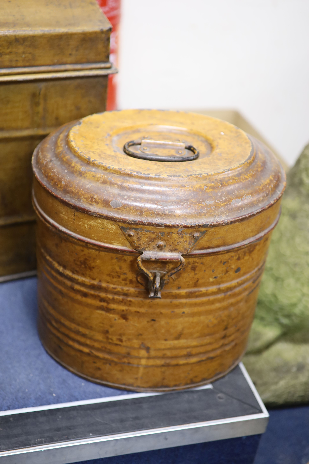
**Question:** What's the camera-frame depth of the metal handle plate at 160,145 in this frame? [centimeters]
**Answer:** Depth: 98.9cm.

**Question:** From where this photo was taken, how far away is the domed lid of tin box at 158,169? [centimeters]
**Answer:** The camera is 91.2cm from the domed lid of tin box at 158,169.

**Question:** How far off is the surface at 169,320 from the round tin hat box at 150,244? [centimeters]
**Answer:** Estimated: 12.3cm.

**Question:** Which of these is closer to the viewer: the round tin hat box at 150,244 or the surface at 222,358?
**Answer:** Closer: the round tin hat box at 150,244

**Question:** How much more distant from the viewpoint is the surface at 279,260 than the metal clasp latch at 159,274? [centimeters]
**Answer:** I'd say 39.8cm.

